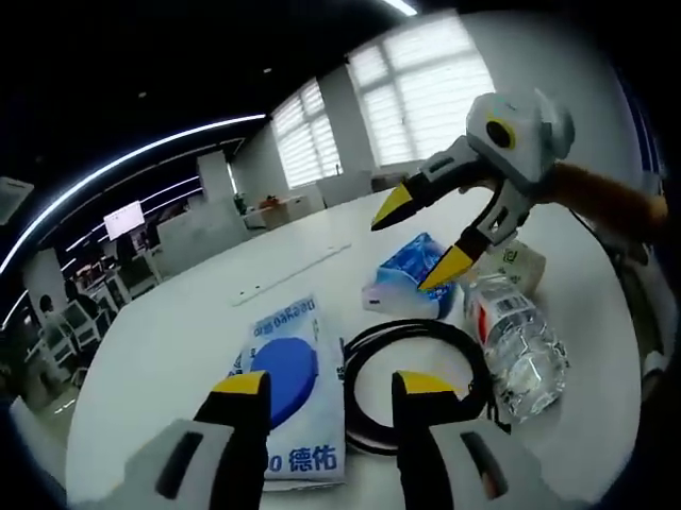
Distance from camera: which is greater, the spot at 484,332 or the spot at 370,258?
I think the spot at 370,258.

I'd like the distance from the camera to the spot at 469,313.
The depth is 17cm.

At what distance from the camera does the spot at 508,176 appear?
13cm from the camera.

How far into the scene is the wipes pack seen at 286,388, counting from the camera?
It's about 16cm away.

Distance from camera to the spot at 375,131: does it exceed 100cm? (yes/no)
yes

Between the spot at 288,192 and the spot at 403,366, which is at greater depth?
I think the spot at 288,192.

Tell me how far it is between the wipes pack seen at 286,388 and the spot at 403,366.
Straight line: 10cm.

